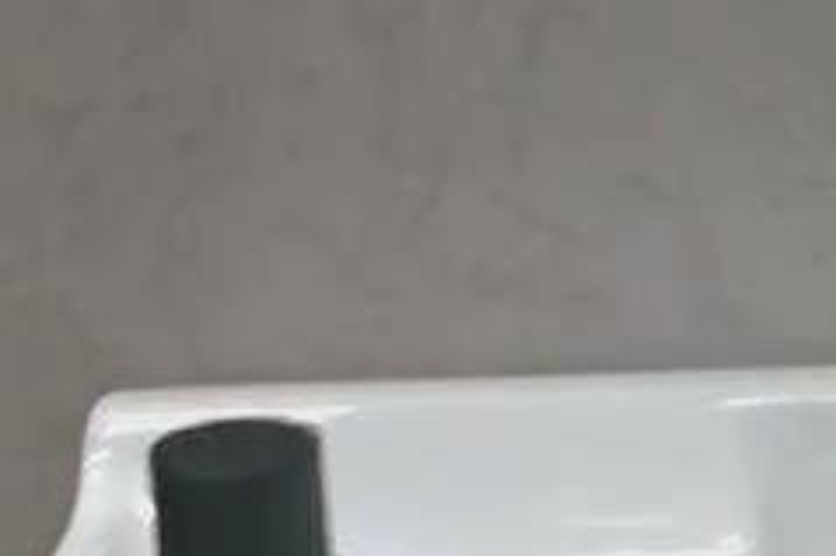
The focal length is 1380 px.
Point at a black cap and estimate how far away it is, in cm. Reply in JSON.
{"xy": [236, 480], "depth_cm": 25.7}
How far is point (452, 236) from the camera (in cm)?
44.9
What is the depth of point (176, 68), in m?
0.45
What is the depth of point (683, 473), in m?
0.42
